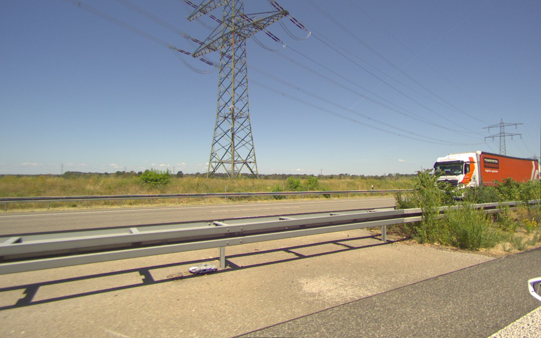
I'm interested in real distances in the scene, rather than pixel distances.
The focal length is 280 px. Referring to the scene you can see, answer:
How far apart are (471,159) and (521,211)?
18.1 m

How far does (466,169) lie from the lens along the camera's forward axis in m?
23.7

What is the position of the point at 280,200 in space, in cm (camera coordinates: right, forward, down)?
(63, 2178, 225)

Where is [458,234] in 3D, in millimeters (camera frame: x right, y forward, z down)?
(4051, 6034, 1329)

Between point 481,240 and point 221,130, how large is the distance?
146 ft

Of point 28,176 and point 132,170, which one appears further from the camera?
point 132,170

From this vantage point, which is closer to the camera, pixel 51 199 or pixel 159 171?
pixel 51 199

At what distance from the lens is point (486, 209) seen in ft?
23.2

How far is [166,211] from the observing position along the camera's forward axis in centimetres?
1347

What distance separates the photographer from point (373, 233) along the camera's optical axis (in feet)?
23.5

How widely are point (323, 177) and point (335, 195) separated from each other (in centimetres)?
787

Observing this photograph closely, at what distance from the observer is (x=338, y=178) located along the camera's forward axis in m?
36.3

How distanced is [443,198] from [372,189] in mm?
25821

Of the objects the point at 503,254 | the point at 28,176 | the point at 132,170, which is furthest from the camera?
the point at 132,170

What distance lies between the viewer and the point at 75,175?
78.9 ft

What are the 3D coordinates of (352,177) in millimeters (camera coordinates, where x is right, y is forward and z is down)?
(11023, 38524, 908)

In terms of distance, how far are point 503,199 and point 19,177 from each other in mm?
28996

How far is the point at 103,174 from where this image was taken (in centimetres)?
2380

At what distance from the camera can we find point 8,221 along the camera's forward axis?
10.3m

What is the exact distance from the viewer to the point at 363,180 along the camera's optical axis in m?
38.4

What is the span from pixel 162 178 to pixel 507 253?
81.2ft

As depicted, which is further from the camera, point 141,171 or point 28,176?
point 141,171

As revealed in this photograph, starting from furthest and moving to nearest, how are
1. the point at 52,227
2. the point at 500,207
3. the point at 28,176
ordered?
the point at 28,176
the point at 52,227
the point at 500,207
